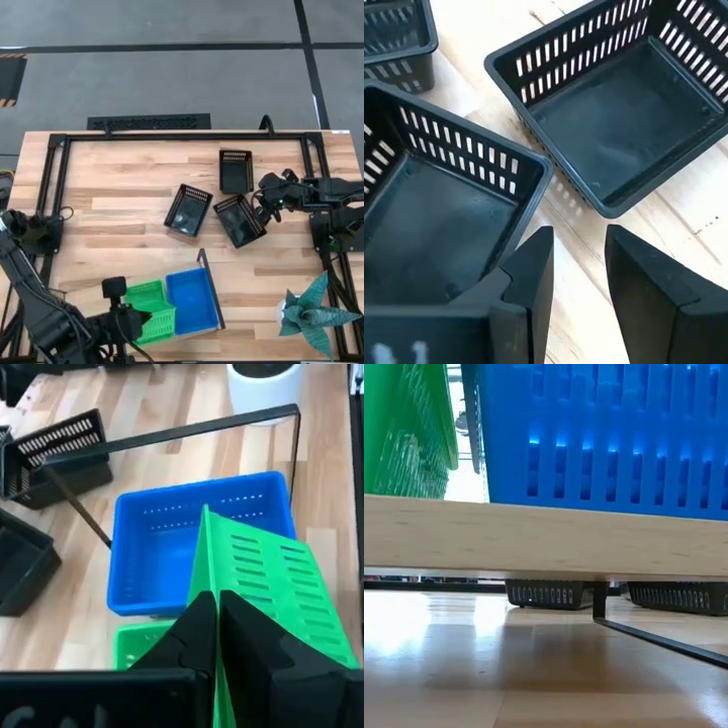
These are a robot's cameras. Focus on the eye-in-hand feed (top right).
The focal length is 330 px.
- how far is the black basket at (x=396, y=218) off the gripper centerline, left or right in centimeters? Round it.
= left 11
- How far in front of the tool tip does the black basket at (x=396, y=218) sit along the tool axis, ignoring sideways offset in centimeters? Round it. Just the number.
= 9
